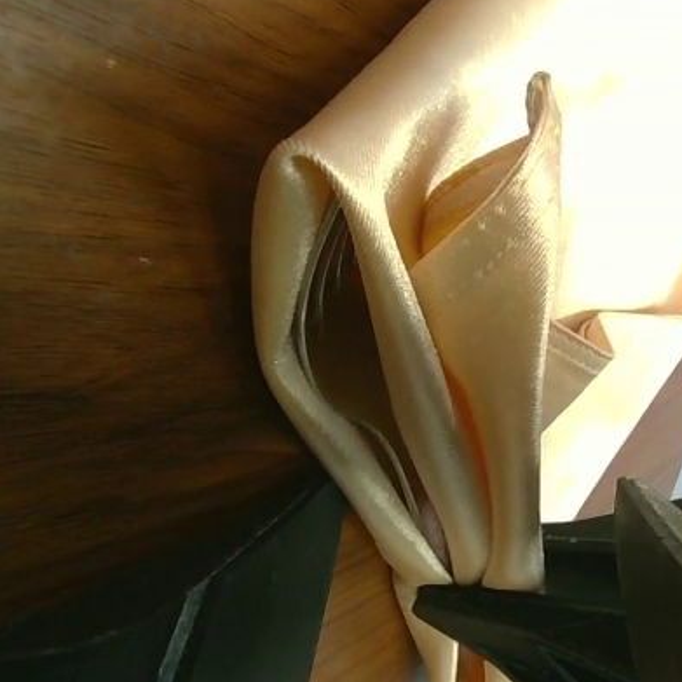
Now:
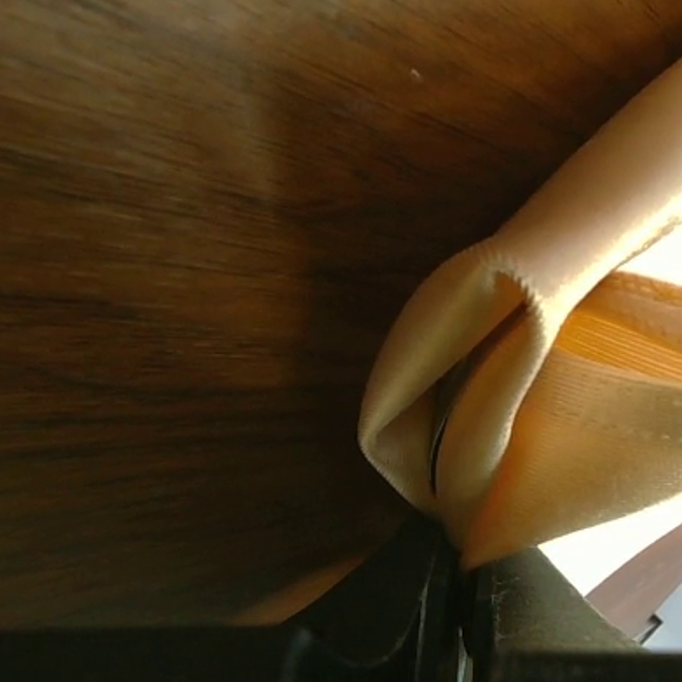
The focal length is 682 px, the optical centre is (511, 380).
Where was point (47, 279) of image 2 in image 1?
out of view
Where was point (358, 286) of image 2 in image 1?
[159, 436]
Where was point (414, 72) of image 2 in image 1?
[143, 260]
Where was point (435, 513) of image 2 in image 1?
on the gripper
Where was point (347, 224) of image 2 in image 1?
[129, 388]
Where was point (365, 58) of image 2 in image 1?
[96, 262]
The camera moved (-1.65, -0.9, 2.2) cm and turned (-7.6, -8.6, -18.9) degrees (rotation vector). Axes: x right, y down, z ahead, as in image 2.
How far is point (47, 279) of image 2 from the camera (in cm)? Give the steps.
Match in image 1: out of view, so can't triangulate
Estimated depth ≈ 6.2 cm
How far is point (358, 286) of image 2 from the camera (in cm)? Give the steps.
Match in image 1: (159, 436)
Lens distortion: small
Without the rotation = (159, 436) rotated by (7.6, 8.6, 18.9) degrees = (292, 252)
Disparity in x = 292 − 358 = -66 px
Pixels from centre = 292 − 511 = -219 px
Depth = (focal length × move right − pixels from centre × move ahead) ÷ disparity = (682 × (-1.65) − (-219) × 2.2) ÷ (-66) = (-1125.3 − (-481.8)) ÷ (-66) = -643.5 ÷ (-66) = 9.8 cm
